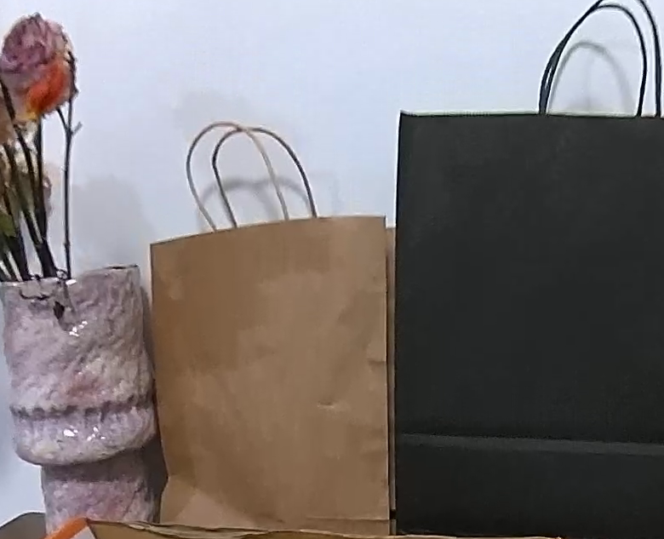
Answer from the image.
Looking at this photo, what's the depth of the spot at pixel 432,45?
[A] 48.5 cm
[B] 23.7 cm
[A]
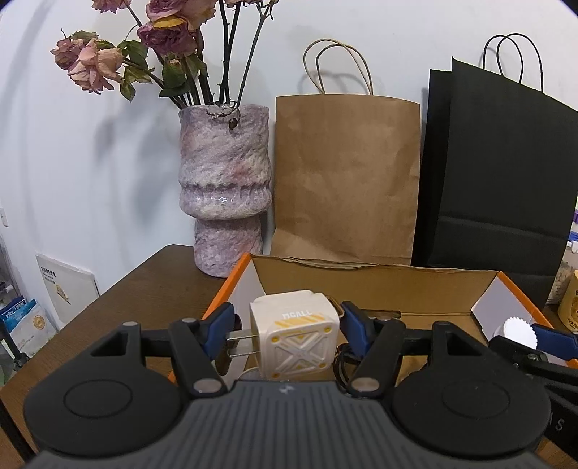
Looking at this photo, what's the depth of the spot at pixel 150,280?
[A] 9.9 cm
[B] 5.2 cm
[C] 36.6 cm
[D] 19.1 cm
[C]
